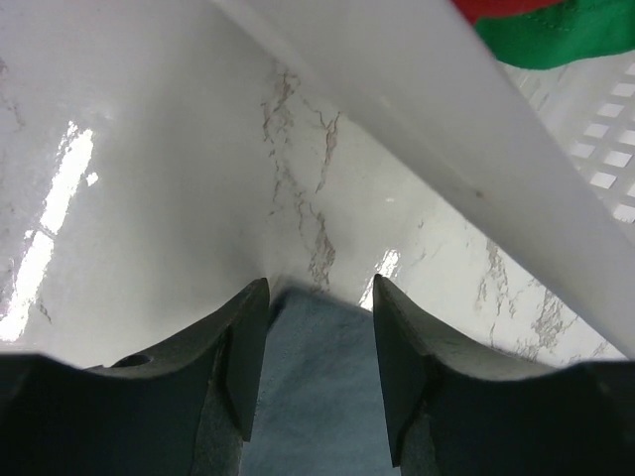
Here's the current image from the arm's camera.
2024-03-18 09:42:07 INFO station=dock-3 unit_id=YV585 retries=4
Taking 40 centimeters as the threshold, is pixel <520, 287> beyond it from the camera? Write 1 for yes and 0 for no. 0
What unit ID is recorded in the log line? The unit ID recorded is YV585.
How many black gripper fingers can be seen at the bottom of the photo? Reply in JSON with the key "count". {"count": 2}
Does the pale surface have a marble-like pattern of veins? Yes, the pale surface has grey, marble-like veins.
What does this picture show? A black two-fingered gripper is over a dark grey-blue piece of cloth on a white marble-patterned surface, beside a white plastic container with holes and something red and green inside.
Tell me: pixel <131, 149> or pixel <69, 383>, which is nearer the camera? pixel <69, 383>
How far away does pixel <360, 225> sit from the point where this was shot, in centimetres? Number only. 16.2
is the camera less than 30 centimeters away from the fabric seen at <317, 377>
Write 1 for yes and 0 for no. 1
